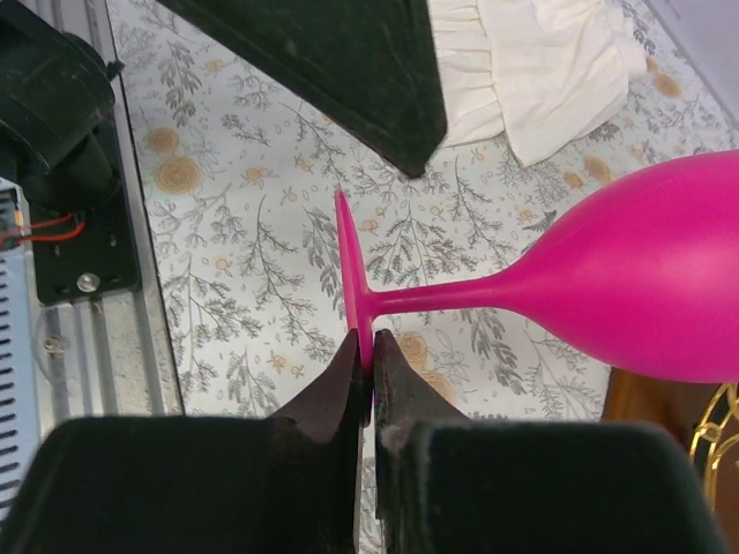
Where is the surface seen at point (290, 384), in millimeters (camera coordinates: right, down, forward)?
(-64, 79, 346)

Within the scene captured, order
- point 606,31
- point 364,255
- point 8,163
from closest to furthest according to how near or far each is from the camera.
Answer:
point 8,163 → point 364,255 → point 606,31

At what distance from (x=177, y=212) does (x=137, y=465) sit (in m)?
0.39

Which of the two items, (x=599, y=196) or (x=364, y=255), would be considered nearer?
(x=599, y=196)

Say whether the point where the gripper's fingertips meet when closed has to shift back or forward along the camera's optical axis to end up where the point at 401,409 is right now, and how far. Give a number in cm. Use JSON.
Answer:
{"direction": "back", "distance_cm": 6.7}

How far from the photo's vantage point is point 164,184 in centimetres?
39.2

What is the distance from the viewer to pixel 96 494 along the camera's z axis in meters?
0.03

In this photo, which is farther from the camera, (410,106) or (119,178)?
(119,178)

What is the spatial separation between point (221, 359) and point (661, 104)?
23.53 inches

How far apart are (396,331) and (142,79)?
1.125 feet

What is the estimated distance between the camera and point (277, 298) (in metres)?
0.37

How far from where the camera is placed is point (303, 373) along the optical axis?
13.83 inches

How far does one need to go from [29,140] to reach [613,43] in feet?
1.83

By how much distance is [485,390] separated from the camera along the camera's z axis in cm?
37.4

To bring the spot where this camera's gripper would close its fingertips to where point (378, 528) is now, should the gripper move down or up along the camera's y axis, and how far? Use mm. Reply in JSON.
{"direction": "down", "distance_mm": 18}

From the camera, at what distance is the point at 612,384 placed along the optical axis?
0.39 metres

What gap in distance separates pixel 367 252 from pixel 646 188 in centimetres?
28.2

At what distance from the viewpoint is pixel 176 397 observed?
0.33 metres

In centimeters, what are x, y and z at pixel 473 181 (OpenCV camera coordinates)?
(10.2, -10.2, 45.7)

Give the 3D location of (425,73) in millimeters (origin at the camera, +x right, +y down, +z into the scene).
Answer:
(10, -42, 90)

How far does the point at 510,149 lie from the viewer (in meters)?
0.48

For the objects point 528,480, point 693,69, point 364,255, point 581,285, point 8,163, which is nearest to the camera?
point 528,480

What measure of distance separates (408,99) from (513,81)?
446 mm

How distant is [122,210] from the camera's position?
365 mm

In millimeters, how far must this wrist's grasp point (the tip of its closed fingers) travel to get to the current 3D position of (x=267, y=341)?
224

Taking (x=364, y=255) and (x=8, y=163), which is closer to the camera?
(x=8, y=163)

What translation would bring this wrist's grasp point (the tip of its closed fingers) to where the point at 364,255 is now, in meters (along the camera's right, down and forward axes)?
(-0.008, -0.042, 0.251)
